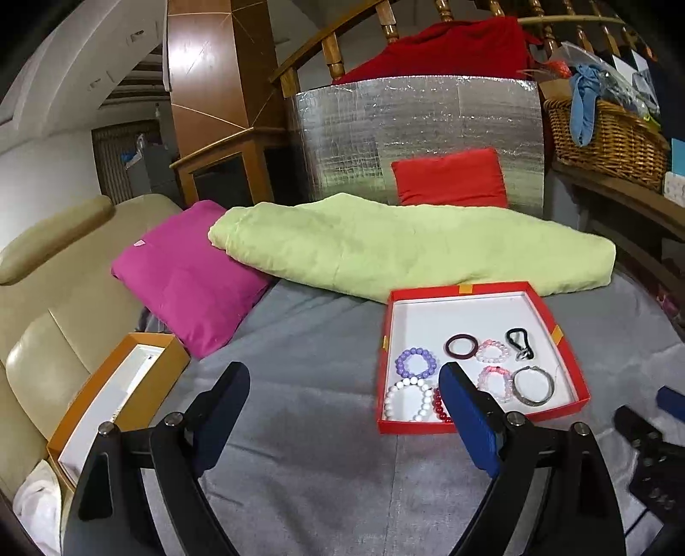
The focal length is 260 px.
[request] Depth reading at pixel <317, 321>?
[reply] Close to 46.6 centimetres.
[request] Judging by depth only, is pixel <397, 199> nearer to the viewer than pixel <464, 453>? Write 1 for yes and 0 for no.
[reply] 0
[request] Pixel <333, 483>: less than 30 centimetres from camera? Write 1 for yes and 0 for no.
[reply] 1
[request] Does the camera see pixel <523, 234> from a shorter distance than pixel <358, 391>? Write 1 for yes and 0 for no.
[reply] 0
